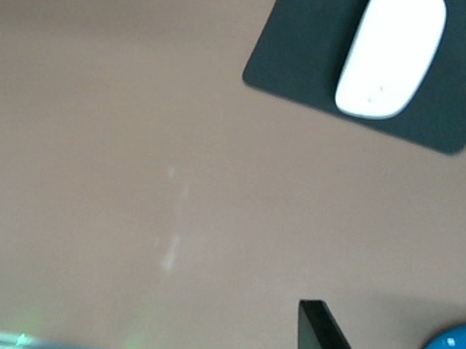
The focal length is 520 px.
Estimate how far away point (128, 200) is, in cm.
50.7
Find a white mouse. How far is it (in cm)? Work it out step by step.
Pixel: (392, 51)
Edge pixels: (354, 37), (428, 65)
Apparent size = sqrt((428 - 354)**2 + (65 - 37)**2) = 79 px
Physical size ~ 6.0 cm
Depth = focal length * physical size / apparent size = 520 * 6.0 / 79 = 39.5 cm
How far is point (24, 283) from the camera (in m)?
0.584
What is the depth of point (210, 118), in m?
0.449
